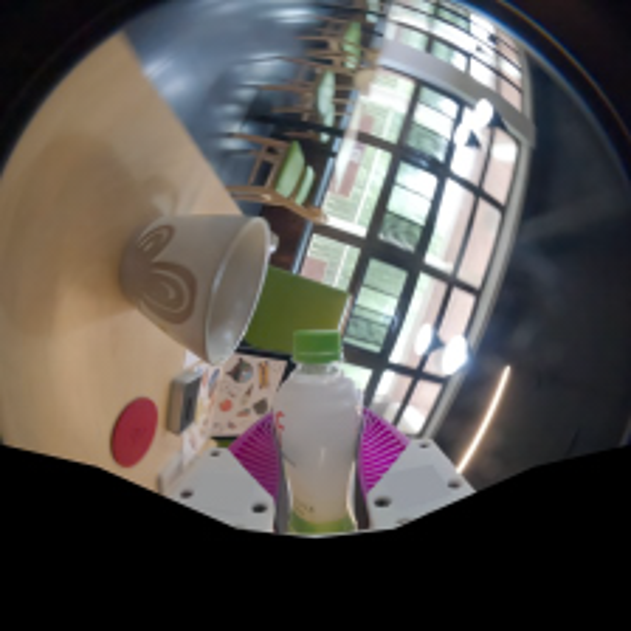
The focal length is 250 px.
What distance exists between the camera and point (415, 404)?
3110mm

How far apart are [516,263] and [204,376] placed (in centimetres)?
353.2

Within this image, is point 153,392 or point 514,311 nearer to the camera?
point 153,392

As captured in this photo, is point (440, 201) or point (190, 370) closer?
point (190, 370)

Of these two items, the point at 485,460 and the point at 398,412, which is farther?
the point at 398,412

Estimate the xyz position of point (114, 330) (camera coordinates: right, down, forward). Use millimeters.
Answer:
(-151, 12, 137)

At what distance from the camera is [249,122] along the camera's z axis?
147.0 cm

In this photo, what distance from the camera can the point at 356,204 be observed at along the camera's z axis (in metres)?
2.693

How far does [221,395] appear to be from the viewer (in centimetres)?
48.5

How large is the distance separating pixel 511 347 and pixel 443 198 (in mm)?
2031

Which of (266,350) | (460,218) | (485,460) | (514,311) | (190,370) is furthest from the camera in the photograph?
(460,218)

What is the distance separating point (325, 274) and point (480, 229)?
2.194 m

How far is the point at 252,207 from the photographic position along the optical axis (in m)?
2.211

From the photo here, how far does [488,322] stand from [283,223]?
9.167ft

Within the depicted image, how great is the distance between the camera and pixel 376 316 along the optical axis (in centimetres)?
292.2

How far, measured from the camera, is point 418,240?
8.895 ft

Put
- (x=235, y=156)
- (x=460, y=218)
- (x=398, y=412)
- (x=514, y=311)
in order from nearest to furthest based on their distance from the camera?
(x=235, y=156) < (x=514, y=311) < (x=460, y=218) < (x=398, y=412)

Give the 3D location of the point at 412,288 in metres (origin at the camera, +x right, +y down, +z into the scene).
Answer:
(1.179, -0.315, 2.836)

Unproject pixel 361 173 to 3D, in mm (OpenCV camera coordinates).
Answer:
(557, -1707, 2593)

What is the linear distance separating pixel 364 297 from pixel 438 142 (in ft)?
7.747

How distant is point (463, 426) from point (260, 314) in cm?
303.2

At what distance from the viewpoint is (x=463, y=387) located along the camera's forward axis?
278.7 centimetres

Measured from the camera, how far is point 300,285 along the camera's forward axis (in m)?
1.115
